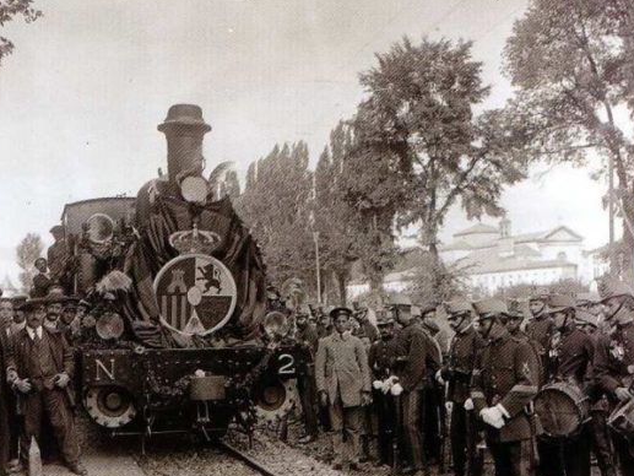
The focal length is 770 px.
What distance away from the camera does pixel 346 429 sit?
8.79 meters

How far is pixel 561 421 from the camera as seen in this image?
6.46 metres

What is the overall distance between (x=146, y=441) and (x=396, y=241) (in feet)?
83.4

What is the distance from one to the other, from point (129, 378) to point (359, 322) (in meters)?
4.71

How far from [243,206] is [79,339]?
39.9 metres

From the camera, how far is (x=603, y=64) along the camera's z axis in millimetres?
16725

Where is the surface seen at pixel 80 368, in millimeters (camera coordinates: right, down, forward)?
(-2615, 1443, 8477)

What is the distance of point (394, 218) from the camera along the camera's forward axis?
113 ft

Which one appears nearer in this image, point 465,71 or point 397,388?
point 397,388

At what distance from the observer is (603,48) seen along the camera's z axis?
53.4ft

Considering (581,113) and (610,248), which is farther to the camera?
(610,248)

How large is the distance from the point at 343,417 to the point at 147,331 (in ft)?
7.87

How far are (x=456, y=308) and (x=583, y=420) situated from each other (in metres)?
1.96

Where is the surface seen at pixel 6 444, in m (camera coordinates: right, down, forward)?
(-3.05, 2.03, 7.53)

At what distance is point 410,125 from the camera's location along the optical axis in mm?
32409

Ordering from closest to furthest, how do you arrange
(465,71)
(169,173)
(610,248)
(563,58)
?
(169,173)
(563,58)
(610,248)
(465,71)

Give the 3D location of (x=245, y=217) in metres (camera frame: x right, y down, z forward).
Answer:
(-4.41, -1.26, 47.87)

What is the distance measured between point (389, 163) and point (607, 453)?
26456 mm

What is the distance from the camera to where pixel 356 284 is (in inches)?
2207

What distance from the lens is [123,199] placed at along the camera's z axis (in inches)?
463

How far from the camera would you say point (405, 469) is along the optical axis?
27.8ft

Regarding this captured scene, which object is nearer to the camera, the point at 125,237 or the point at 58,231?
the point at 125,237

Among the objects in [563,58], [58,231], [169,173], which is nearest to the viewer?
[169,173]
